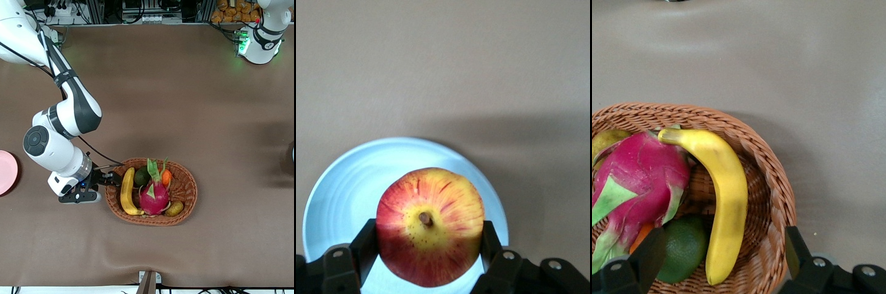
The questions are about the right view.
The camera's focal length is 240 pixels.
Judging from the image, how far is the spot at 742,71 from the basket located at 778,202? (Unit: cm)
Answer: roughly 18.3 cm
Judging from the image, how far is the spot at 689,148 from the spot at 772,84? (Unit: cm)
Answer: roughly 13.7 cm
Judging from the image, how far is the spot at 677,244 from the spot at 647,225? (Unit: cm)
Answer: roughly 4.4 cm
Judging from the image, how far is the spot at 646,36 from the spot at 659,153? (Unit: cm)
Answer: roughly 22.4 cm
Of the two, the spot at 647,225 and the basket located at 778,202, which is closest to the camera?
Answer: The basket located at 778,202 is in front.
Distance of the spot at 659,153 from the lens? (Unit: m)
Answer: Its depth is about 0.257 m.
